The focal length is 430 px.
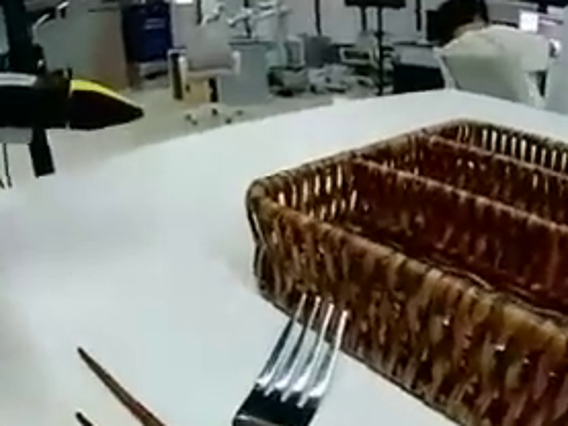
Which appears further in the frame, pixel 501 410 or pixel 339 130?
pixel 339 130

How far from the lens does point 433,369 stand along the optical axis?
0.454ft

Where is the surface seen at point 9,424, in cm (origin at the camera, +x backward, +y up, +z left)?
(-13.2, -8.3, 10.8)

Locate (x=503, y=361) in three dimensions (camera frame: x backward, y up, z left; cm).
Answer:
(-11.5, -4.3, -6.9)

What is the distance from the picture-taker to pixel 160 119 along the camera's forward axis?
13.097 feet

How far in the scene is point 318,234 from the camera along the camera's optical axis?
0.544 ft

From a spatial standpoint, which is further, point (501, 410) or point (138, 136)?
point (138, 136)

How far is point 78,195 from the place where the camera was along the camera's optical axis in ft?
1.191

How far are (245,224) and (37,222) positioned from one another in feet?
0.571

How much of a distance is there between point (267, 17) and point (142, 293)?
5609mm

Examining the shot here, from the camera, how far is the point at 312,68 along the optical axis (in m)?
5.235

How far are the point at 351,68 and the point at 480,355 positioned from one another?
5.332 metres

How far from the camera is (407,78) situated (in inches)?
156.48

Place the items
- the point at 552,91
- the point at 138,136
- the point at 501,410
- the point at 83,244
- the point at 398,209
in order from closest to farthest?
the point at 501,410, the point at 398,209, the point at 83,244, the point at 552,91, the point at 138,136

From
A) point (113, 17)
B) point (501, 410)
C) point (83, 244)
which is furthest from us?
point (113, 17)

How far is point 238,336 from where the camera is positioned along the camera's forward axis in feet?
0.617

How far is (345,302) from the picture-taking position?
16.5cm

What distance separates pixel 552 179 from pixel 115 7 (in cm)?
594.4

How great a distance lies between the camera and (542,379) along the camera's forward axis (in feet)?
0.345

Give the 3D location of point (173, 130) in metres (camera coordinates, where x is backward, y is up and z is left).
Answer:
(-3.644, 0.735, 0.942)

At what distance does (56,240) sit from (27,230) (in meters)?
0.043

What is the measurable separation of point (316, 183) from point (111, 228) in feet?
0.511

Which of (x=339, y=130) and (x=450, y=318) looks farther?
(x=339, y=130)
